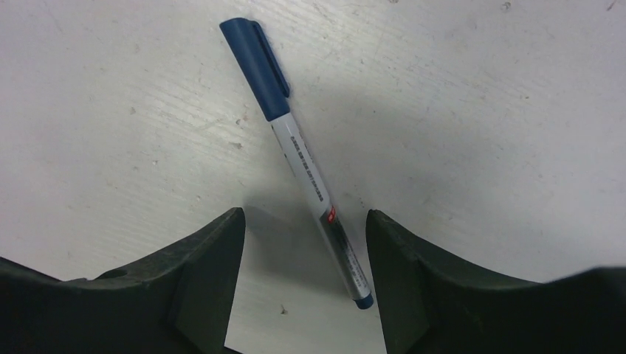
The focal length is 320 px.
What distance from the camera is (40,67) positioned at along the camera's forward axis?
142 millimetres

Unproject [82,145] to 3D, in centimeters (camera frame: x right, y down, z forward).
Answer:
(-10.9, -1.5, 15.1)

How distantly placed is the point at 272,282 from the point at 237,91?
0.096 m

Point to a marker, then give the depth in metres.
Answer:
(299, 158), 0.141 metres

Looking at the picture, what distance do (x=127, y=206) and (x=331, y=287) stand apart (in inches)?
4.36

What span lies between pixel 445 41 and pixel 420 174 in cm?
5.6

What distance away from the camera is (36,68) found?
14.2 centimetres

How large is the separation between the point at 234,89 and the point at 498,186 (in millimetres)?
125

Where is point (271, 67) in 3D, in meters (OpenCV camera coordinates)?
(-0.016, -0.046, 0.134)

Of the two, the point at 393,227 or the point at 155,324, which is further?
the point at 393,227

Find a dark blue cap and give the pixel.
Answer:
(258, 63)

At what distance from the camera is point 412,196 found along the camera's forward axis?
0.481 ft

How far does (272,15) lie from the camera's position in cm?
13.0

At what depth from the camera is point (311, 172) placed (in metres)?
0.144

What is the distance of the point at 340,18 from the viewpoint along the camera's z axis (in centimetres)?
12.8

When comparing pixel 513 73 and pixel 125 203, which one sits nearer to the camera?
pixel 513 73

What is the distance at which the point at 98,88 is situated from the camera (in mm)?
143

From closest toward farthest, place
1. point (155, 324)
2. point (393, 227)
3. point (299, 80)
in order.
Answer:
point (155, 324), point (393, 227), point (299, 80)

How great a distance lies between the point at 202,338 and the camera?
9.0cm
